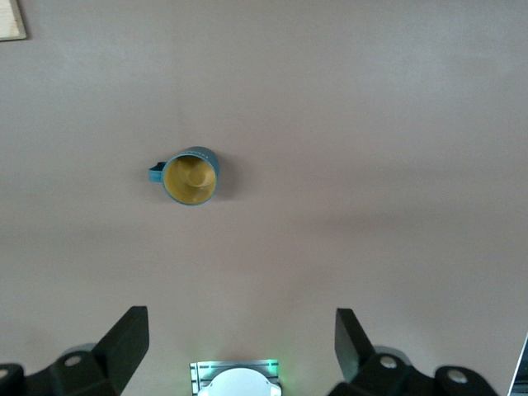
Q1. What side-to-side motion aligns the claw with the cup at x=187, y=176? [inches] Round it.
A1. Maybe 5 in left.

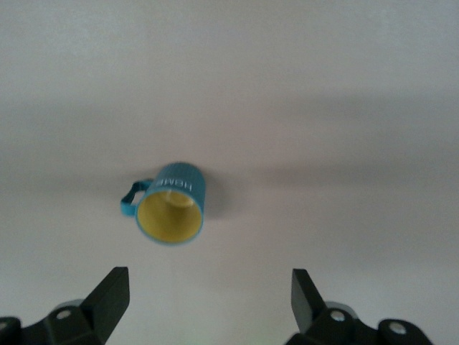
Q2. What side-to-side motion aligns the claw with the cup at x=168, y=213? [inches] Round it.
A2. Maybe 3 in left.

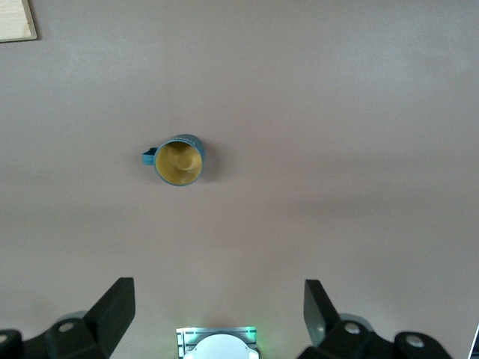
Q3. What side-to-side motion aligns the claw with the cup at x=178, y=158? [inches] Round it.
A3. Maybe 4 in left.

